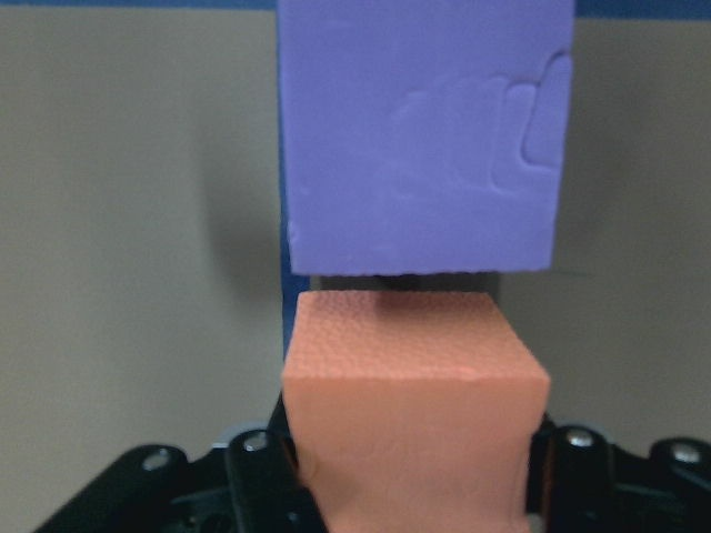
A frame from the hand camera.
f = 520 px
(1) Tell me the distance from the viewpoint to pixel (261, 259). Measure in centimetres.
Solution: 18.0
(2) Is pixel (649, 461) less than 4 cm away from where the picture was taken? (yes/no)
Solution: No
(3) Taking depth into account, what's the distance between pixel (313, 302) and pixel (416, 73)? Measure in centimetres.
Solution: 6.9
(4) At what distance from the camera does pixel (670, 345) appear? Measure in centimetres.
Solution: 18.8
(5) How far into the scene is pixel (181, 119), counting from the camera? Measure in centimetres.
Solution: 16.7
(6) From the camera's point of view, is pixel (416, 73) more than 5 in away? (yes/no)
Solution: No
